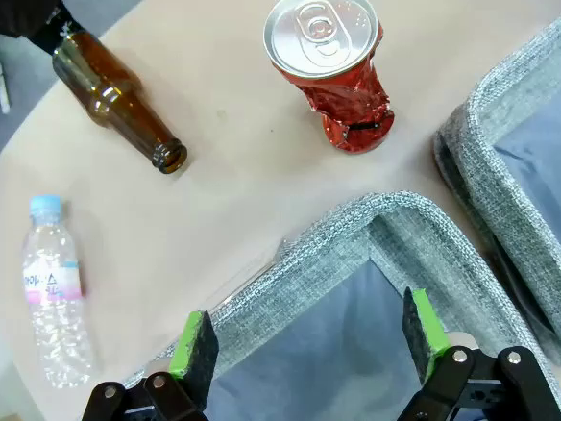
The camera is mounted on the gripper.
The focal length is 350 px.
Estimate the camera's range to point (230, 364). Reply in plain English.

From the lens, point (230, 364) is about 24.8cm away.

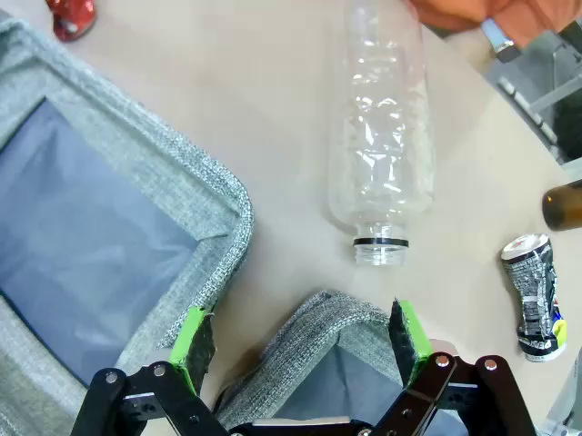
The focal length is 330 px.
Estimate the camera's range to point (444, 373). Reply in plain English.

From the lens, point (444, 373) is about 9.0cm away.

